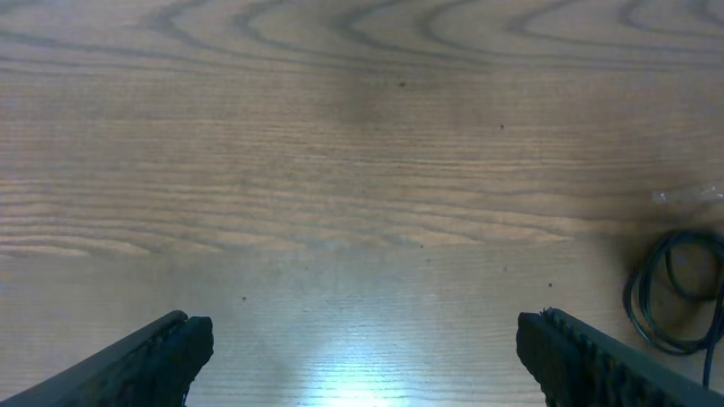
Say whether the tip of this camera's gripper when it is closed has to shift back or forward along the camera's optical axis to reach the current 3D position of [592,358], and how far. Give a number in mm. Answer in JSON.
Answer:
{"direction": "back", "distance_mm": 23}

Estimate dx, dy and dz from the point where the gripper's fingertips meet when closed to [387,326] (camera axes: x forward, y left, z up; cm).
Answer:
(28.7, -2.4, -9.4)

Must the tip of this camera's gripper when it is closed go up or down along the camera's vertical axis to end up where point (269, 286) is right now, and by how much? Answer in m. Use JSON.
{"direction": "down", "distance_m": 0.052}

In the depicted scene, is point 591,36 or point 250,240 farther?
point 591,36

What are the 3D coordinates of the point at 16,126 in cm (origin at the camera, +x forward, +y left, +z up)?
(38.3, 36.7, 8.2)

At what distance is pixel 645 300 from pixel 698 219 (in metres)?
0.113

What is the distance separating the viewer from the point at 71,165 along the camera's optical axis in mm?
382

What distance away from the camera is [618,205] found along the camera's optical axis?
406 millimetres

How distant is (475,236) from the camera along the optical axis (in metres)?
0.395

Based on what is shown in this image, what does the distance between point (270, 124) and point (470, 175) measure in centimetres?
22.3

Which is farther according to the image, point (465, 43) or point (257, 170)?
point (465, 43)

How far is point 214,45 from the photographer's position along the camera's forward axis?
40.1cm

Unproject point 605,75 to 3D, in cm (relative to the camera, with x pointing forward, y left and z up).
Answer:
(42.1, -27.9, 14.9)

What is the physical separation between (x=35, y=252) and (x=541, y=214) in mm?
532

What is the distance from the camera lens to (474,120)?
1.338 feet

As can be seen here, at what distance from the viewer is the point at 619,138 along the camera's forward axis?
414mm

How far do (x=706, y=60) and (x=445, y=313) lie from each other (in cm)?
42.8

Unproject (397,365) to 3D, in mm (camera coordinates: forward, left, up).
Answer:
(379, -34, -168)

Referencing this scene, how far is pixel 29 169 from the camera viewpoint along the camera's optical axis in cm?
37.9

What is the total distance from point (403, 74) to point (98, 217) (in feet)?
1.174

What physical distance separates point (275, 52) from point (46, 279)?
334 mm

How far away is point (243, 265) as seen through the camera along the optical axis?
381 mm

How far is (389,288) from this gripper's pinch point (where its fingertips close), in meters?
0.297

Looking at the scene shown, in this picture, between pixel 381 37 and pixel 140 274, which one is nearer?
pixel 140 274

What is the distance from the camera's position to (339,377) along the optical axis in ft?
1.231
